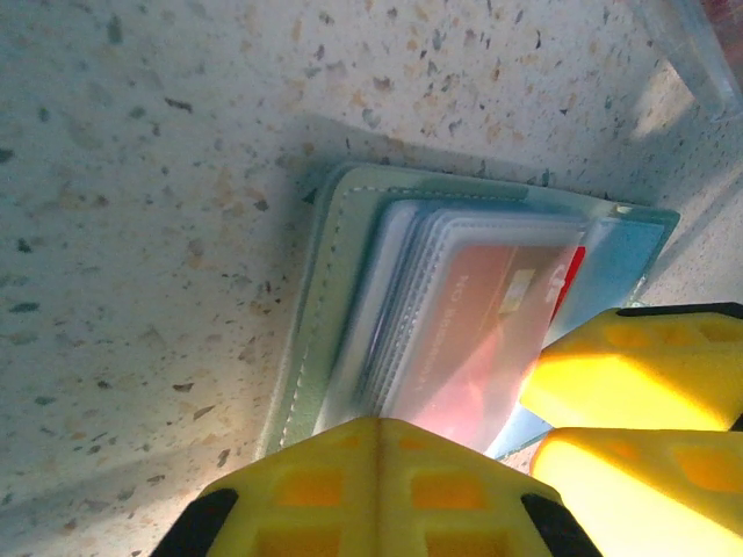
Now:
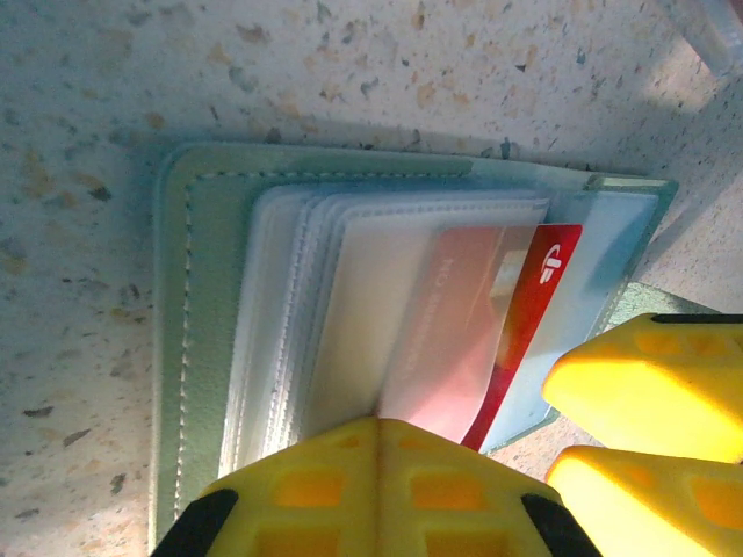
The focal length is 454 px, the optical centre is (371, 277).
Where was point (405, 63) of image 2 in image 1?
[482, 107]
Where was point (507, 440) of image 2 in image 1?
[522, 444]
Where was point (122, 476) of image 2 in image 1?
[227, 451]
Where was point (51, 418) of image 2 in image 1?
[190, 393]
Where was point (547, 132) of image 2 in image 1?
[577, 165]
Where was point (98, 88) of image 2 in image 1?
[276, 123]
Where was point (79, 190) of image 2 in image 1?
[248, 202]
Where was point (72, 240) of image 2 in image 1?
[235, 242]
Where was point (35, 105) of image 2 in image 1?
[235, 135]
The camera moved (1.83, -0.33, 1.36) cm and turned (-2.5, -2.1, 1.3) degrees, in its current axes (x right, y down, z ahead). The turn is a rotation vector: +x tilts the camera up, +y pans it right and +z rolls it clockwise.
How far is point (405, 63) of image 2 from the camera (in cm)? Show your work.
In image 1: (482, 107)
Lens distortion: small
Without the rotation = (482, 107) rotated by (2.5, 2.1, -1.3) degrees = (498, 79)
Parallax in x = 498 - 405 = 93 px
Pixels from centre = 498 - 371 = 127 px
Depth = (focal length * move right - pixels from centre * move ahead) / parallax = (454 * 1.83 - 127 * 1.36) / 93 = (830.82 - 172.72) / 93 = 658.1 / 93 = 7.1 cm
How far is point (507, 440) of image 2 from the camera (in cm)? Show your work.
In image 1: (522, 444)
Lens distortion: small
Without the rotation = (522, 444) rotated by (2.5, 2.1, -1.3) degrees = (542, 420)
Parallax in x = 542 - 507 = 35 px
Pixels from centre = 542 - 371 = 171 px
Depth = (focal length * move right - pixels from centre * move ahead) / parallax = (454 * 1.83 - 171 * 1.36) / 35 = (830.82 - 232.56) / 35 = 598.26 / 35 = 17.1 cm
